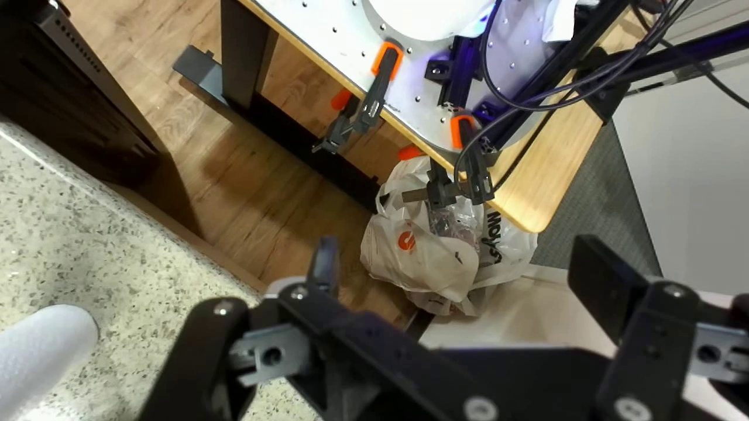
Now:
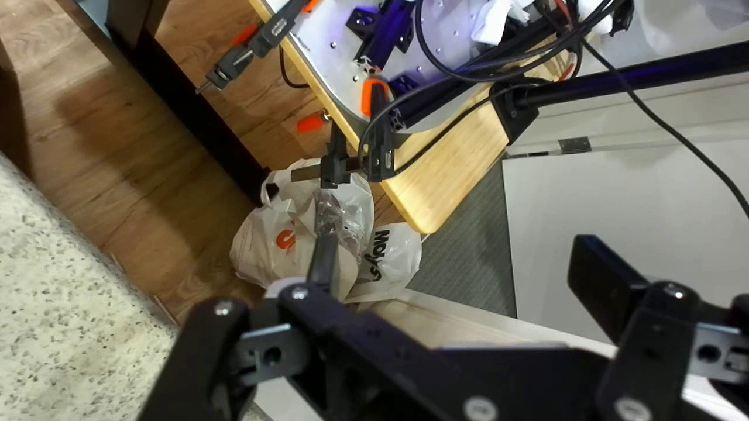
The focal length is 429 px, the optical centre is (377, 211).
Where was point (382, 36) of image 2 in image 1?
[459, 77]
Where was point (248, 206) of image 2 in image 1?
[366, 214]
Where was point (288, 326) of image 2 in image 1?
on the gripper
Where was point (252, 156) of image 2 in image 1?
[360, 170]
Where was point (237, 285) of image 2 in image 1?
[372, 285]
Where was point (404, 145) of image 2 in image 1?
[498, 162]
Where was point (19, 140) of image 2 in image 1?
[185, 205]
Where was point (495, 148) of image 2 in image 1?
[590, 133]
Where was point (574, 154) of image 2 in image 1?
[691, 79]
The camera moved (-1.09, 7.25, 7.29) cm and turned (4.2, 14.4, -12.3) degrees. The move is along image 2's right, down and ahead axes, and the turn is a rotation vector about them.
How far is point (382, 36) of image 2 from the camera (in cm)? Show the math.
Same point in image 1: (459, 77)
Lens distortion: small
Corrected for the turn = (459, 77) rotated by (-4.2, -14.4, 12.3) degrees = (373, 122)
Shift in y = 122 - 36 = 86 px
Pixels from centre = 122 - 211 = -89 px
Depth = (focal length * move down - pixels from centre * move ahead) / shift = (429 * 7.25 - (-89) * 7.29) / 86 = (3110.25 - (-648.81)) / 86 = 3759.06 / 86 = 43.7 cm
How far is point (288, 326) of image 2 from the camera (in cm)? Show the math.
Same point in image 1: it moves with the camera, so can't triangulate
Estimated depth ~ 11.0 cm
